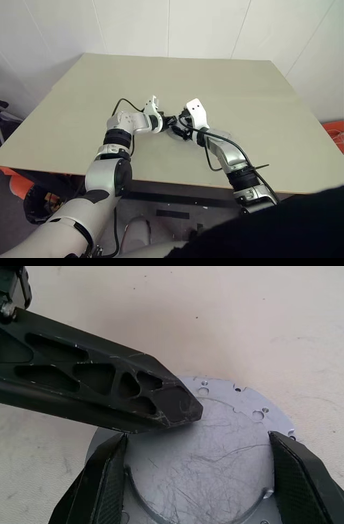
What's the distance to the lid near [208, 473] from the camera position in cm? Return JSON. -> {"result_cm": 9.3}
Calculate the distance from the lid near [208, 473] to the point at [242, 370]. I need it in cm. Return JSON. -> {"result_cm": 9.5}
Which one is closer to the lens, the point at [192, 395] or the point at [242, 370], in this image? Return JSON. -> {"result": "point at [192, 395]"}
Compute the norm of the vector from the point at [133, 385] to the point at [7, 337]. I need it in cm. Return JSON. -> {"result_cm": 3.7}
Give the depth of the point at [7, 326] relative to the camera. I need it in cm. Return JSON. -> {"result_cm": 7.0}
I'd like to know which is nearer the camera: the point at [133, 385] or the point at [51, 496]. Return JSON. -> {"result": "point at [133, 385]"}
